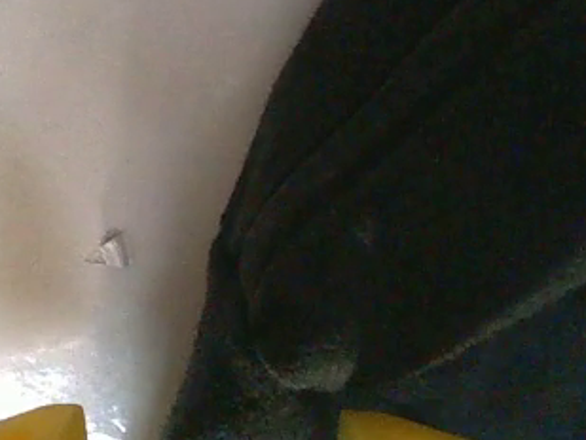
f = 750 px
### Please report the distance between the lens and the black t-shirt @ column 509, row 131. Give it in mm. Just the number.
97

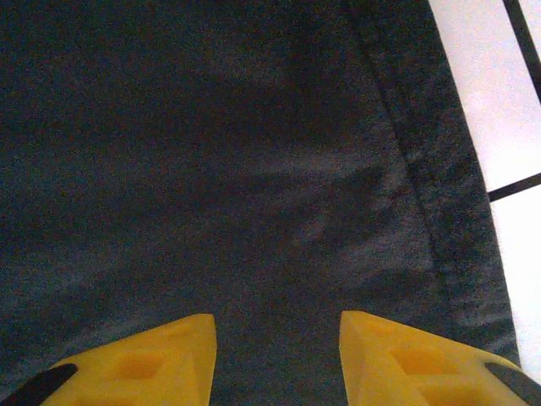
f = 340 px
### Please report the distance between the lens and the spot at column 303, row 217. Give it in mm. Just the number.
139

